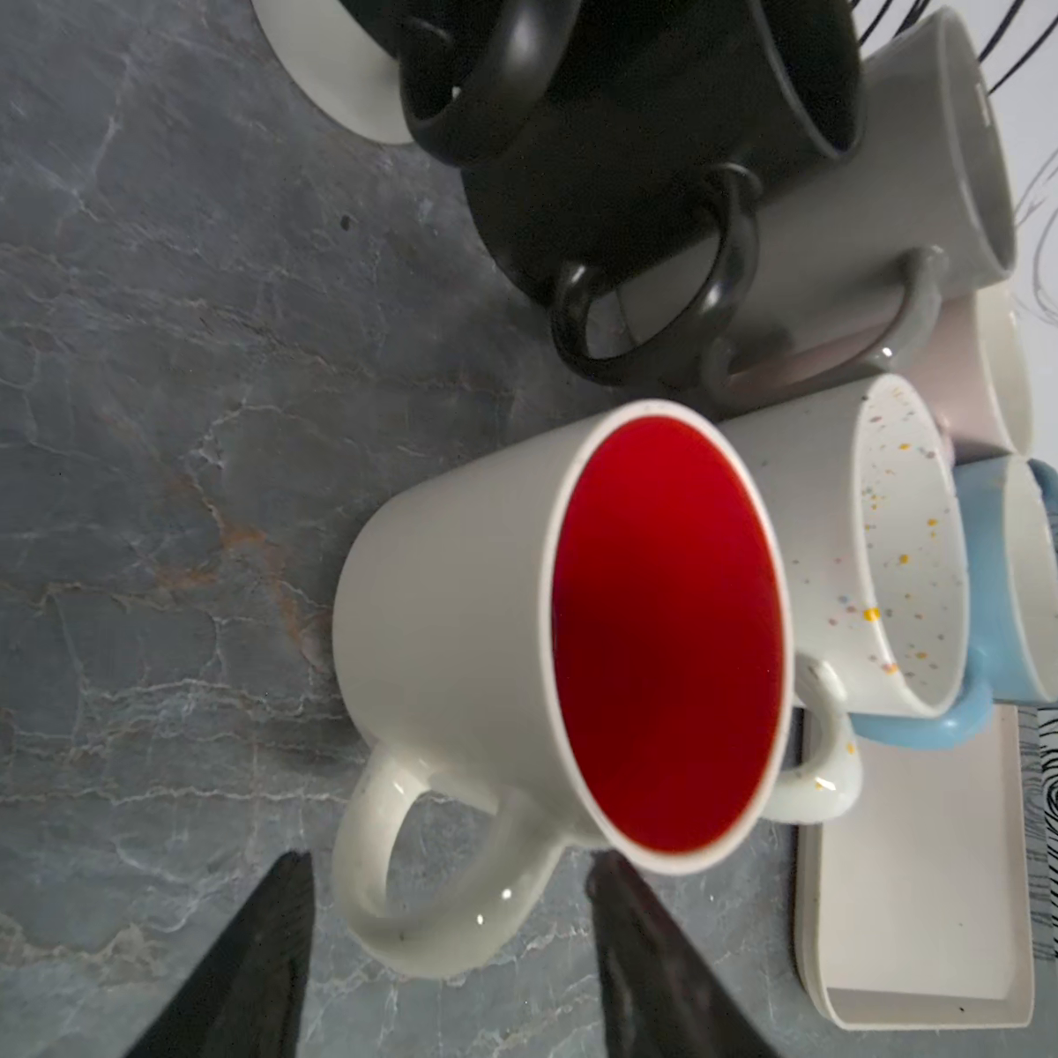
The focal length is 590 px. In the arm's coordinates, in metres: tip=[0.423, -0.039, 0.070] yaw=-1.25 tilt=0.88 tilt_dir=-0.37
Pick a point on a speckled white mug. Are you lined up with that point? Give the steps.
Speckled white mug: pixel (831, 549)
Spot straight below the gripper: (362, 839)
Gap right in the image ≈ 0.100 m
Gap up in the image ≈ 0.056 m
Image right, in the arm's axes = (cos(yaw), sin(yaw)) = (cos(-1.25), sin(-1.25)) = (0.315, -0.949)
Image up, in the arm's axes = (-sin(yaw), cos(yaw)) = (0.949, 0.315)
Move = gap right · image right + gap up · image up = 0.100 · (0.315, -0.949) + 0.056 · (0.949, 0.315) = (0.085, -0.077) m
Goal = tip + move = (0.423, -0.039) + (0.085, -0.077) = (0.508, -0.116) m
Distance to move = √(0.085² + (-0.077)²) = 0.115 m
Lined up (within 0.02 m)? 0.115 ≥ 0.02, so no
